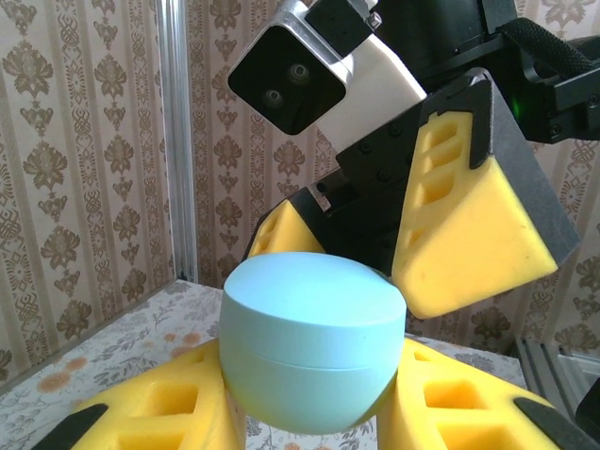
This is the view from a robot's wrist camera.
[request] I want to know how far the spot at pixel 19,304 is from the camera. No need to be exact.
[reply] 22 in.
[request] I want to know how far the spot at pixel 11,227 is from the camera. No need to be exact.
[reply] 21 in.
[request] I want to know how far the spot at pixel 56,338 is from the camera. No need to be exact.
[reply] 24 in.
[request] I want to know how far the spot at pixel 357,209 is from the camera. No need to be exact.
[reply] 7 in.
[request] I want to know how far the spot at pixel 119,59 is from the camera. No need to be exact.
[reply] 26 in.
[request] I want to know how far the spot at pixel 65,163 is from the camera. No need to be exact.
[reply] 23 in.
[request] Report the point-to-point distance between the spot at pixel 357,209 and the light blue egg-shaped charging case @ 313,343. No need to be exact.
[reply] 5 in.
